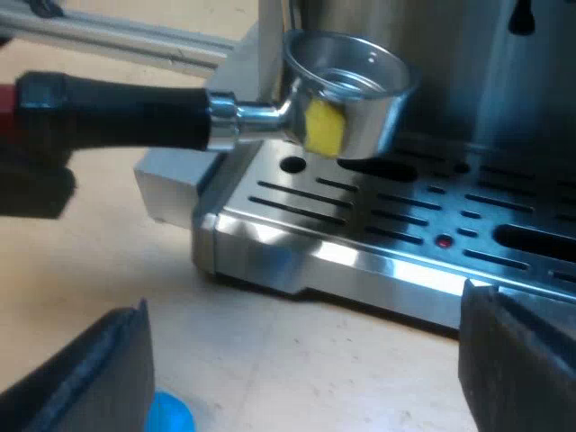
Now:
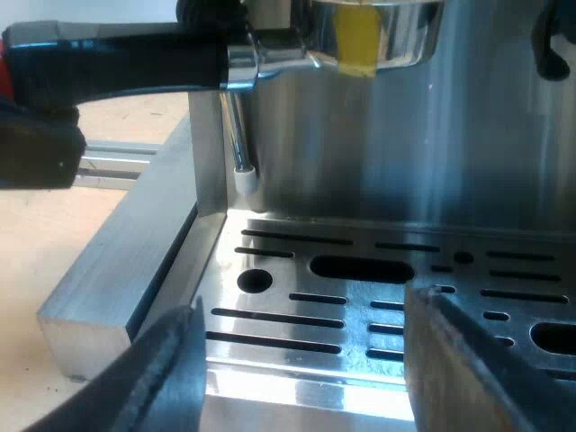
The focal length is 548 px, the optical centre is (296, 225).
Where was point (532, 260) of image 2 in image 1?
[517, 177]
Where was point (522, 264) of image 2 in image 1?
[507, 179]
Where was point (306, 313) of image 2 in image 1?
[325, 194]
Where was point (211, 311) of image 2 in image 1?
[256, 182]
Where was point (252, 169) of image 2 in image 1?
hidden
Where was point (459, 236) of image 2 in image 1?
[464, 150]
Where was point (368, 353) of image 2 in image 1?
[364, 227]
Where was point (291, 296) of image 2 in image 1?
[317, 179]
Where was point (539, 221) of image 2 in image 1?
[533, 146]
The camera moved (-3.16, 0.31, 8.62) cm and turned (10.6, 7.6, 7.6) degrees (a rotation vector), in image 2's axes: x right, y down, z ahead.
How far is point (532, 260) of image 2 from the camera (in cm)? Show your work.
In image 1: (517, 177)
Lens distortion: small
Without the rotation = (517, 177) rotated by (-10.6, -7.6, -7.6) degrees = (435, 256)
Parallax in x = 435 − 532 = -97 px
Pixels from centre = 435 − 296 = 139 px
Depth = (focal length × move right − pixels from centre × move ahead) / parallax = (548 × (-3.16) − 139 × 8.62) / (-97) = (-1731.68 − 1198.18) / (-97) = -2929.86 / (-97) = 30.2 cm
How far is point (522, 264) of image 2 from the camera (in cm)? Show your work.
In image 1: (507, 179)
Lens distortion: small
Without the rotation = (507, 179) rotated by (-10.6, -7.6, -7.6) degrees = (426, 259)
Parallax in x = 426 − 522 = -96 px
Pixels from centre = 426 − 296 = 130 px
Depth = (focal length × move right − pixels from centre × move ahead) / parallax = (548 × (-3.16) − 130 × 8.62) / (-96) = (-1731.68 − 1120.6) / (-96) = -2852.28 / (-96) = 29.7 cm
